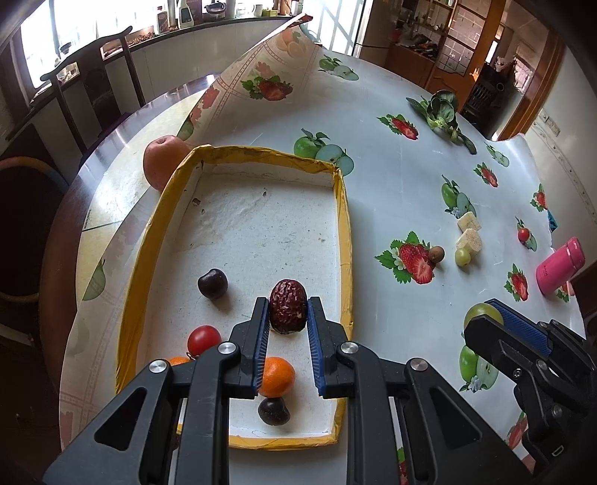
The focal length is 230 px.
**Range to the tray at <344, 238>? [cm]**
approximately 22.3 cm

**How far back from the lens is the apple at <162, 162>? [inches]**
approximately 9.3 in

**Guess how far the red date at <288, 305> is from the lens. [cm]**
approximately 11.6 cm

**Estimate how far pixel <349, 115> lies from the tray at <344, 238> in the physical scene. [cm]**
approximately 25.4 cm

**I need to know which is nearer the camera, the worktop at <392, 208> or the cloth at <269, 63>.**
the worktop

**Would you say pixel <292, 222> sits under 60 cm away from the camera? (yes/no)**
yes

